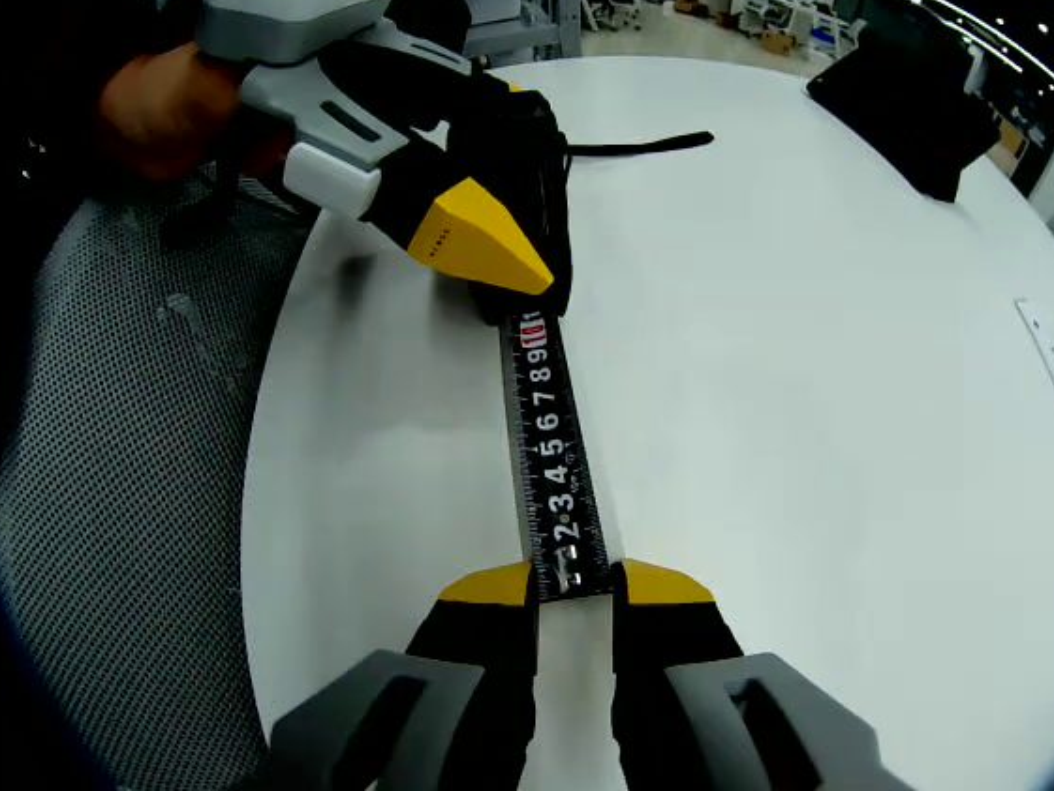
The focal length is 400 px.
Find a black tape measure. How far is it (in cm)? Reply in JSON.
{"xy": [570, 560], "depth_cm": 10.6}
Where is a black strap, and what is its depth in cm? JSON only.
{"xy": [604, 151], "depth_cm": 25.4}
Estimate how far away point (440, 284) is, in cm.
19.3
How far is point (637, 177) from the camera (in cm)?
23.5
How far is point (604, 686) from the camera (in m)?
0.104
